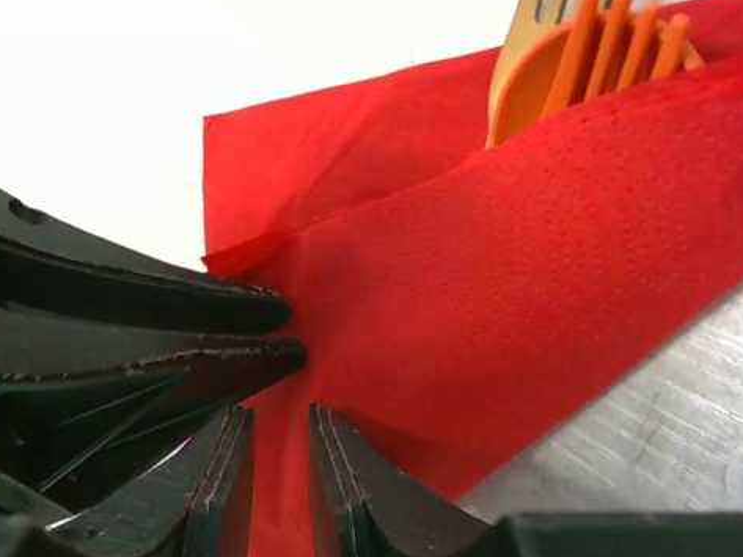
### If the wrist turned the camera toward the gold-looking fork at (x=530, y=22), would it be turning left or right?
right

### Scanning this image left to right, as in English, would you reach the gold-looking fork at (x=530, y=22) before or after the centre?
after

